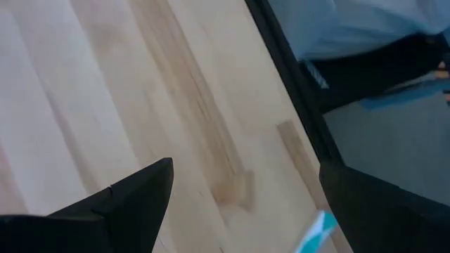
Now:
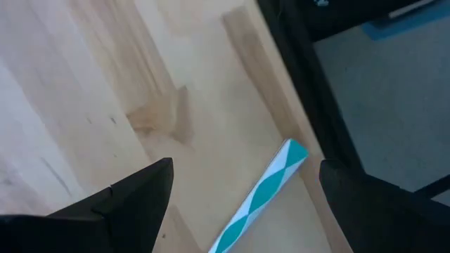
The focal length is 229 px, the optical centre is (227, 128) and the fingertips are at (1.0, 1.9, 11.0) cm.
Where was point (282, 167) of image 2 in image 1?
[319, 231]
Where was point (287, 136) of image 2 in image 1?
[320, 208]
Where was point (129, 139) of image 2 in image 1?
[211, 208]
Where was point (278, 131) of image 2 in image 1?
[314, 203]
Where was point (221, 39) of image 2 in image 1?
[276, 140]
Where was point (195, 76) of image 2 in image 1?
[259, 165]
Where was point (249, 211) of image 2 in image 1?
out of view
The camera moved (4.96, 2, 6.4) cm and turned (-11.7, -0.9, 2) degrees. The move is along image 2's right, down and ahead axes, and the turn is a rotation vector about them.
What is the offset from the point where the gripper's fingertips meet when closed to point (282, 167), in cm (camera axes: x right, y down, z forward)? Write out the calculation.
Match in image 1: (319, 231)
Lens distortion: small
Without the rotation = (319, 231) rotated by (11.7, 0.9, -2) degrees = (320, 176)
Parallax in x = 320 - 282 = 38 px
Pixels from centre = 320 - 227 = 93 px
Depth = (focal length × move right - pixels from centre × move ahead) / parallax = (229 × 4.96 - 93 × 6.4) / 38 = (1135.84 - 595.2) / 38 = 540.64 / 38 = 14.2 cm
Right of the camera = (x - centre x) × depth / focal length = (282 - 227) × 14.2 / 229 = 3.4 cm
Down from the camera = (y - centre y) × depth / focal length = (167 - 128) × 14.2 / 229 = 2.4 cm
Offset = (right, down, depth) - fingertips = (3.4, 2.4, 14.2) - (1.0, 1.9, 11.0) = (2.4, 0.5, 3.2) cm
Would the fingertips close on that exact spot? no
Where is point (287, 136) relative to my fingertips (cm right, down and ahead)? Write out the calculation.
Match in image 1: (320, 208)
Lens distortion: small
Without the rotation = (320, 208) rotated by (11.7, 0.9, -2) degrees = (322, 156)
Parallax in x = 322 - 287 = 35 px
Pixels from centre = 322 - 227 = 95 px
Depth = (focal length × move right - pixels from centre × move ahead) / parallax = (229 × 4.96 - 95 × 6.4) / 35 = (1135.84 - 608) / 35 = 527.84 / 35 = 15.1 cm
Right of the camera = (x - centre x) × depth / focal length = (287 - 227) × 15.1 / 229 = 4.0 cm
Down from the camera = (y - centre y) × depth / focal length = (136 - 128) × 15.1 / 229 = 0.5 cm
Offset = (right, down, depth) - fingertips = (4.0, 0.5, 15.1) - (1.0, 1.9, 11.0) = (3.0, -1.4, 4.1) cm
Would the fingertips close on that exact spot? no
